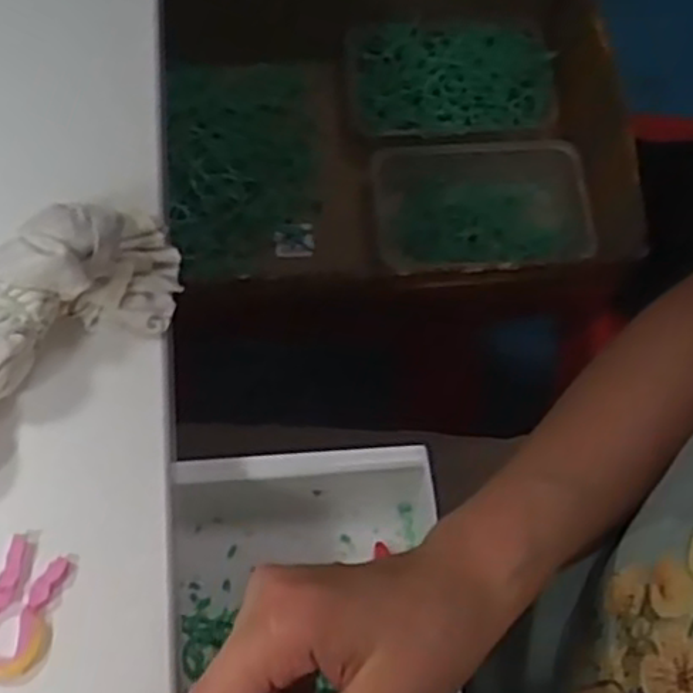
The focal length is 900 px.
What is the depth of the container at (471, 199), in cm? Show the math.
Opposite edges: (374, 215), (589, 202)
True size ≈ 17.1 cm
Apparent size = √((589 - 374)² + (215 - 202)²) = 215 px
Depth = focal length · true size / apparent size = 900 · 17.1 / 215 = 71.6 cm
